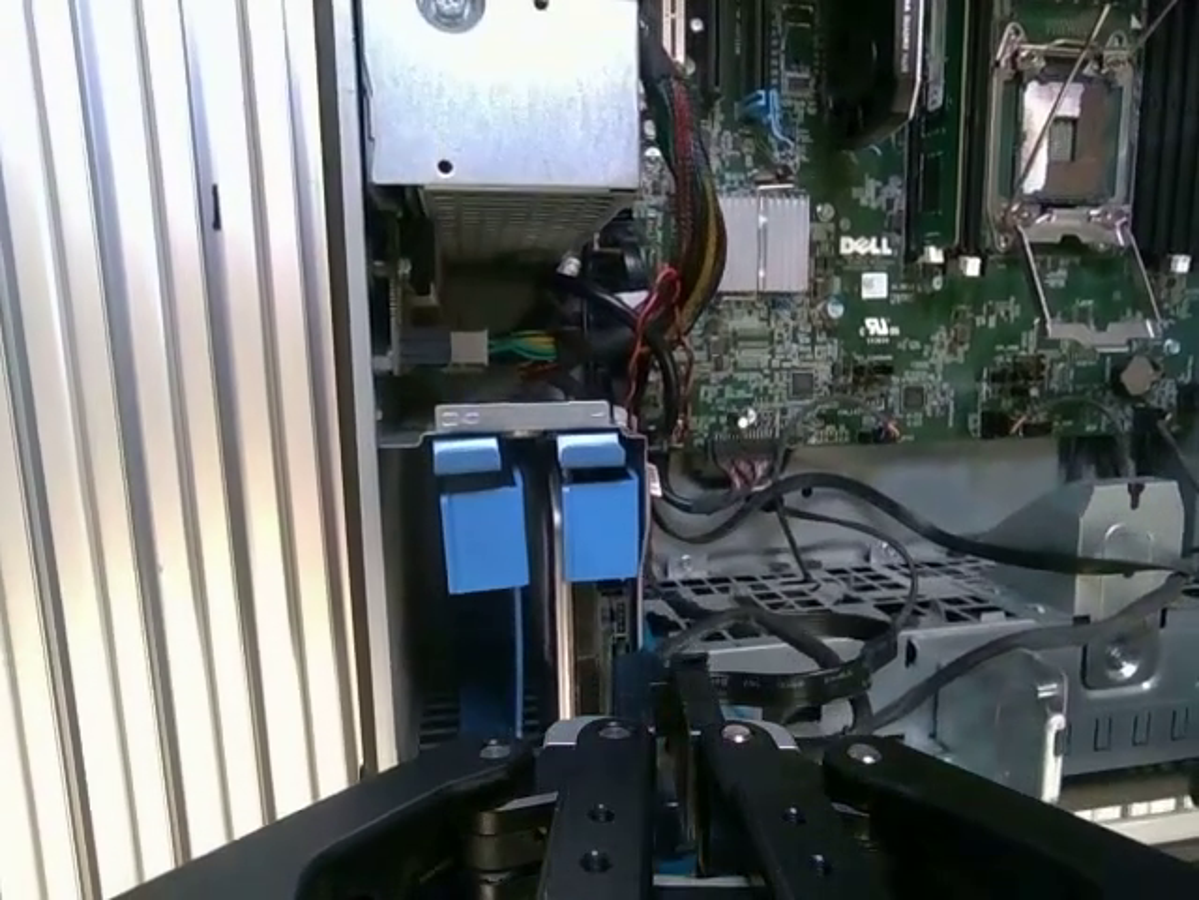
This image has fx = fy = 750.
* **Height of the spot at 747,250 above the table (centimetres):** 2.5
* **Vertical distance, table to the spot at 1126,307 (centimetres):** 1.6
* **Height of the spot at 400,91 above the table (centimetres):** 16.5
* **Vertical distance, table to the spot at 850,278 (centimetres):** 1.7
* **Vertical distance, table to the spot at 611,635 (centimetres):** 14.7
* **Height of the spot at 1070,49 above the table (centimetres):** 2.0
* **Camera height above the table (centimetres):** 34.0
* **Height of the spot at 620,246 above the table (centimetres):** 4.0
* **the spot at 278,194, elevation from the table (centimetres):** 0.0
